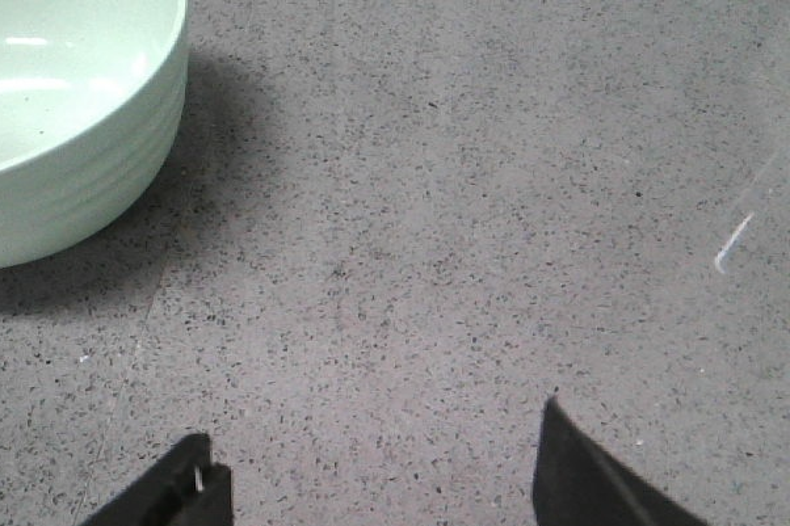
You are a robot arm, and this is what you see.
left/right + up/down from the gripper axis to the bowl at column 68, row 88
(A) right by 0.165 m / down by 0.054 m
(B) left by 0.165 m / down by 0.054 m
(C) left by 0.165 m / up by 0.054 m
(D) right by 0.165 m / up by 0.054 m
C
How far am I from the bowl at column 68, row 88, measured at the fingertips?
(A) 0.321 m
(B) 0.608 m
A
